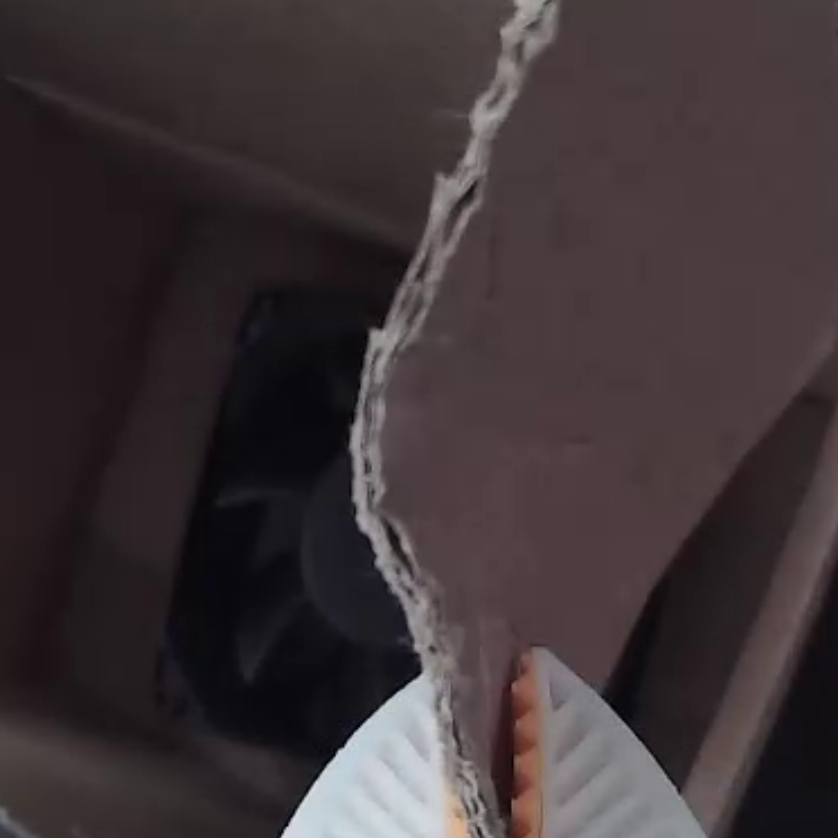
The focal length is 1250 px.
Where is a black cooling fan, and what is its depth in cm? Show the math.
Position in the image: (269, 568)
Edge pixels: (246, 322), (307, 759)
Size in pixels = sqrt((307 - 246)^2 + (759 - 322)^2) = 441 px
Actual size ≈ 9.1 cm
Distance = focal length * actual size / size in pixels = 1250 * 9.1 / 441 = 25.8 cm
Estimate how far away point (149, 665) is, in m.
0.28
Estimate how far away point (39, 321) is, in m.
0.25
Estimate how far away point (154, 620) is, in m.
0.28
